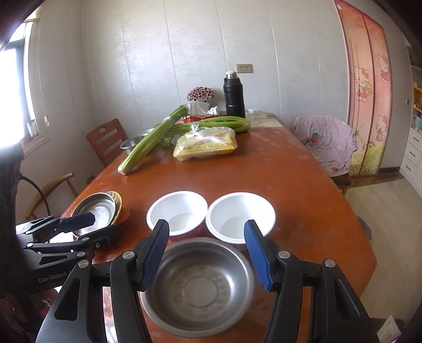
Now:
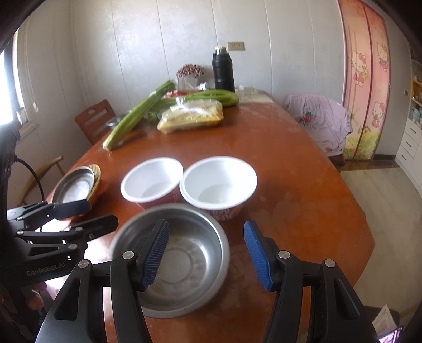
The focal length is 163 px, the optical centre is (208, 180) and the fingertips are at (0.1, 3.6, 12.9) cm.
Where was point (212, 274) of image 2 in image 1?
[237, 298]
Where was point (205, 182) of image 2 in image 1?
[227, 215]
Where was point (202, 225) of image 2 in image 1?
[226, 256]
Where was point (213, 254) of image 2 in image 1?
[237, 281]
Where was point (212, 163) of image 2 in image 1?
[233, 198]
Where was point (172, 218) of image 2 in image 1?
[199, 249]
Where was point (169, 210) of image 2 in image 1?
[196, 243]
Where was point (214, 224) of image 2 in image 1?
[237, 254]
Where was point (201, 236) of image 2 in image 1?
[225, 266]
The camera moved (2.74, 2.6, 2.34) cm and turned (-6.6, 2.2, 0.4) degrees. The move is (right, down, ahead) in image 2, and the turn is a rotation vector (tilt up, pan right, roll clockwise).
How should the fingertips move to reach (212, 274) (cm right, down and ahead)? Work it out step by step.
In image 1: (237, 298)
Lens distortion: too large to triangulate
Depth: about 16.2 cm
Right of the camera: about 0.5 cm
Down from the camera: about 10.5 cm
Offset = (right, down, depth) - fingertips = (0.5, 10.5, 16.2) - (0.1, 3.6, 12.9) = (0.4, 6.9, 3.3) cm
If I closed now, would that point be between the fingertips? no
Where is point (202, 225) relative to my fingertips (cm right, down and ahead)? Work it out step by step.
In image 1: (226, 256)
Lens distortion: too large to triangulate
Depth: about 19.6 cm
Right of the camera: about -0.7 cm
Down from the camera: about 5.6 cm
Offset = (right, down, depth) - fingertips = (-0.7, 5.6, 19.6) - (0.1, 3.6, 12.9) = (-0.8, 2.0, 6.7) cm
If I closed now, would that point be between the fingertips? no
